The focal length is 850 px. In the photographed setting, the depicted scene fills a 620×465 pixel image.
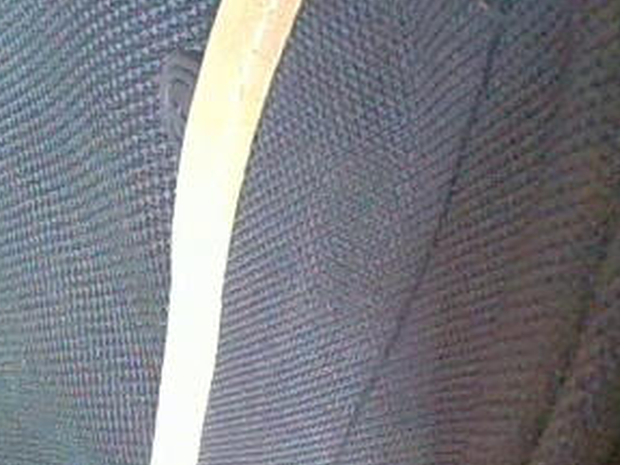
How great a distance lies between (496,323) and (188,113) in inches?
1.85

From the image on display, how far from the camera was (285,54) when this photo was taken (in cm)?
8.7

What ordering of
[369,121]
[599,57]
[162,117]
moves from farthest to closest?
[162,117] > [369,121] > [599,57]

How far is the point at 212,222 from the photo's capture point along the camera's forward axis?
0.101 m

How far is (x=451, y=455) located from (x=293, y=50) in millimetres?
42

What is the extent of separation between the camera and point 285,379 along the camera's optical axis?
0.319 ft

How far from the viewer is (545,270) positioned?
2.47 inches

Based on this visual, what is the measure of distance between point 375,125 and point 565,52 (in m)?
0.023

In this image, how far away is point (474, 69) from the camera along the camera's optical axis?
67mm

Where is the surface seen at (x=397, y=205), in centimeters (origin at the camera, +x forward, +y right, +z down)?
(7.8, 0.8, -0.2)

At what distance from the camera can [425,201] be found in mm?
75

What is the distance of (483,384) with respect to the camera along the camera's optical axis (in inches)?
2.77

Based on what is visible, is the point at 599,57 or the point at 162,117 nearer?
the point at 599,57

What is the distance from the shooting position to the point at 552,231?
0.203 feet

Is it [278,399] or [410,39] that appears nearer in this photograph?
[410,39]

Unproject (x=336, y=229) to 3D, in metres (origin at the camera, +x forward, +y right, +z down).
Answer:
(0.086, 0.003, 0.000)

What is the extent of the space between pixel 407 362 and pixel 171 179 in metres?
0.040

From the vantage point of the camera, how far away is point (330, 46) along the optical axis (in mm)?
82

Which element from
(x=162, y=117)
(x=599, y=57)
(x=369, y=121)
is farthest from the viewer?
(x=162, y=117)

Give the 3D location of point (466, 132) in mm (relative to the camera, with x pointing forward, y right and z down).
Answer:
(69, 13, -8)

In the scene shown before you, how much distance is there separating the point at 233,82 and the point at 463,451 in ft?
0.149

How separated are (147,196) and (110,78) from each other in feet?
0.048

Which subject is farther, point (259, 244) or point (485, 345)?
point (259, 244)
